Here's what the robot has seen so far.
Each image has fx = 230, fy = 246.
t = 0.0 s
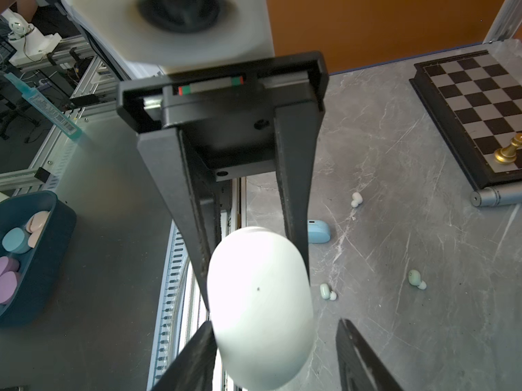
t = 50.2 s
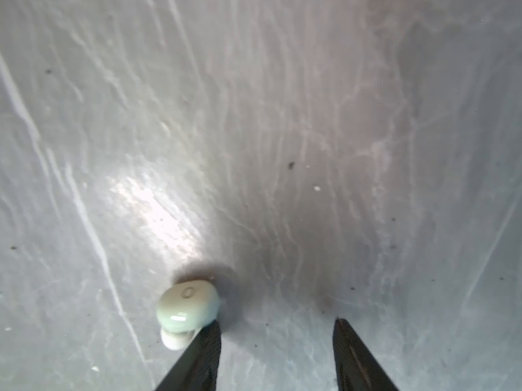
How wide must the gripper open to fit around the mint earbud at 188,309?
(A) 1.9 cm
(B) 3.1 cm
(A) 1.9 cm
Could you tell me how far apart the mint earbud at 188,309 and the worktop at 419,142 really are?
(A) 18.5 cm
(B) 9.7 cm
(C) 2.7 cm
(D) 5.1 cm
(B) 9.7 cm
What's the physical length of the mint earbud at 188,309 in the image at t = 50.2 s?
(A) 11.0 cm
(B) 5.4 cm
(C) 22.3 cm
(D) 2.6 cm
(D) 2.6 cm
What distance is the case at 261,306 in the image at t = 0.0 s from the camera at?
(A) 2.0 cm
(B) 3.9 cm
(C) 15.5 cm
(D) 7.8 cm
(D) 7.8 cm
